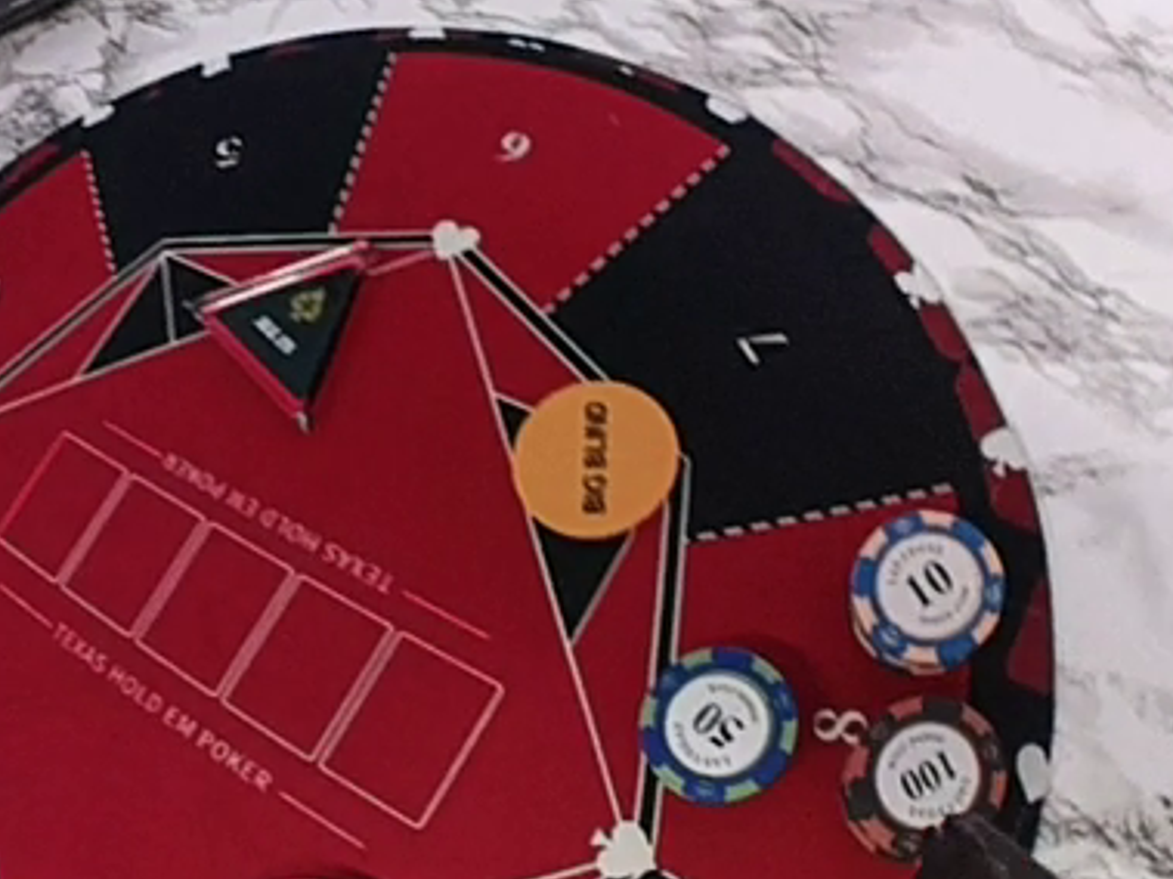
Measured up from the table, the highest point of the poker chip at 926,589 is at 24 mm.
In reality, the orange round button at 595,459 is 47 mm wide.
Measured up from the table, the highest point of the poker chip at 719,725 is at 17 mm.
